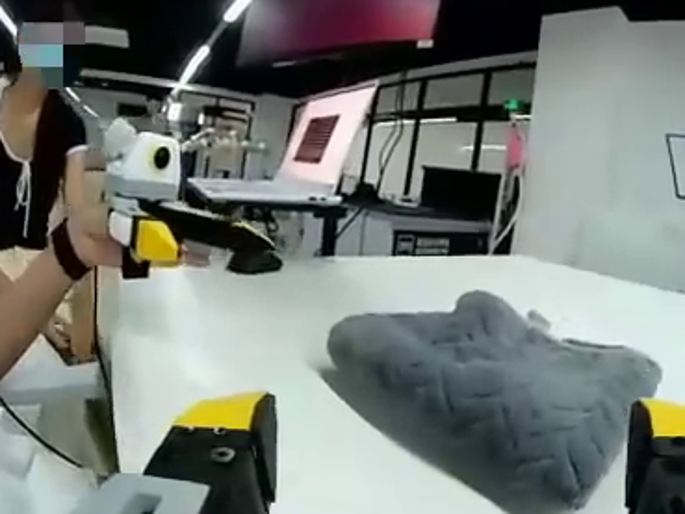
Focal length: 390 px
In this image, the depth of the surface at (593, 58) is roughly 220 centimeters.
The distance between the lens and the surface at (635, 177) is 218 centimeters.
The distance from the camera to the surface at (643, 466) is 6 centimeters.
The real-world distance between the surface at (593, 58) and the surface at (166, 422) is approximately 318 centimeters.
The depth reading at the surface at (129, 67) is 546 centimeters.
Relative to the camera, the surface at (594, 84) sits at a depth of 222 centimeters.
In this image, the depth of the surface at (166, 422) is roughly 23 centimeters.
